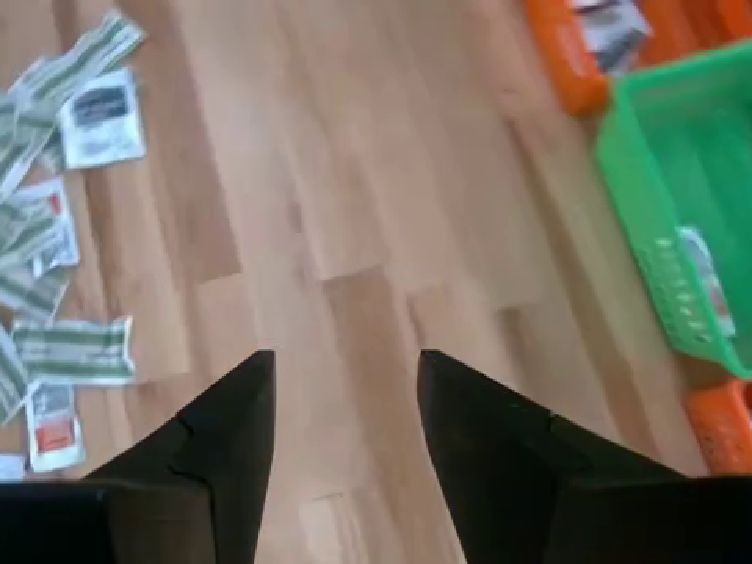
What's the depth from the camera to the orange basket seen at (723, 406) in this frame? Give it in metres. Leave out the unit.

0.235

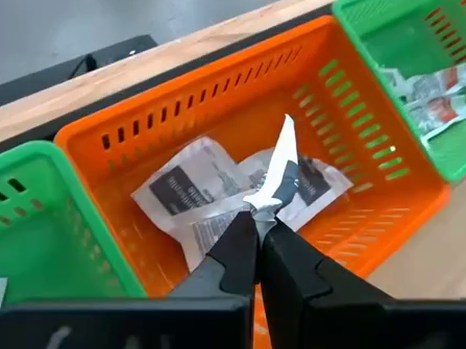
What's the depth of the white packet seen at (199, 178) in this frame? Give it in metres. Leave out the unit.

0.179

